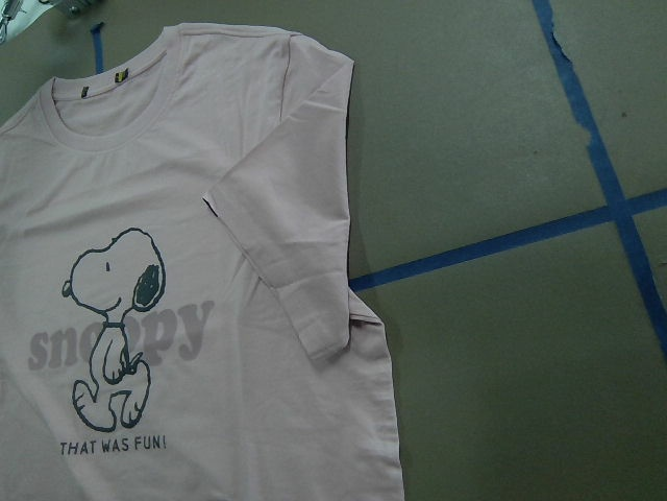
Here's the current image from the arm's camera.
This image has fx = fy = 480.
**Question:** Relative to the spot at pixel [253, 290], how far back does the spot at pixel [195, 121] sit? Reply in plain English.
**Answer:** by 59 mm

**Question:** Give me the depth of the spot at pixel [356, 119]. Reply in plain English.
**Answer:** Approximately 373 mm.

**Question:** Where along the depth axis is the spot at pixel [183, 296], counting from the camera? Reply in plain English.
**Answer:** It's about 400 mm away.

